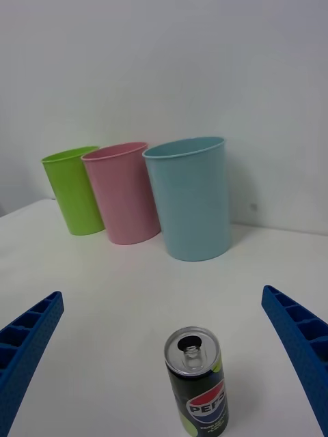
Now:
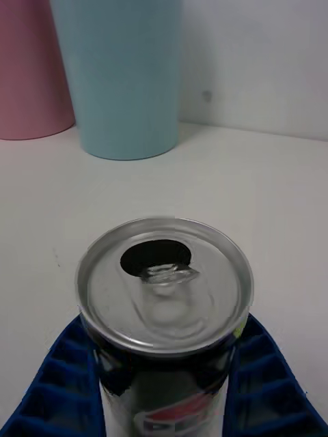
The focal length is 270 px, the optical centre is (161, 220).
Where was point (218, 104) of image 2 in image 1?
[262, 212]
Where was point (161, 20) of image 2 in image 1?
[210, 184]
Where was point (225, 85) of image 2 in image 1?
[265, 200]
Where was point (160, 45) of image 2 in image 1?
[210, 196]
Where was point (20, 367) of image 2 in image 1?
[136, 385]
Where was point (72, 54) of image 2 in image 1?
[160, 204]
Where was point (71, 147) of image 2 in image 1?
[159, 250]
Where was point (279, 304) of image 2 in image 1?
[275, 368]
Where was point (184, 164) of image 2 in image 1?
[233, 264]
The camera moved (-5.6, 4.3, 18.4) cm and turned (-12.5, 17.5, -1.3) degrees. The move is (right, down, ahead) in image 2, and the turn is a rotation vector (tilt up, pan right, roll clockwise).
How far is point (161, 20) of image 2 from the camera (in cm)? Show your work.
Same point in image 1: (210, 184)
Lens distortion: too large to triangulate
Depth by eye ~ 28.2 cm
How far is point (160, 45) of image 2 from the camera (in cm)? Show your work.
Same point in image 1: (210, 196)
Lens distortion: small
Without the rotation = (210, 196) rotated by (12.5, -17.5, 1.3) degrees = (128, 135)
Shift in y = 135 - 45 = 90 px
Pixels from centre = 135 - 220 = -85 px
Depth = (focal length * move down - pixels from centre * move ahead) / shift = (270 * 4.3 - (-85) * 18.4) / 90 = (1161 - (-1564)) / 90 = 2725 / 90 = 30.3 cm
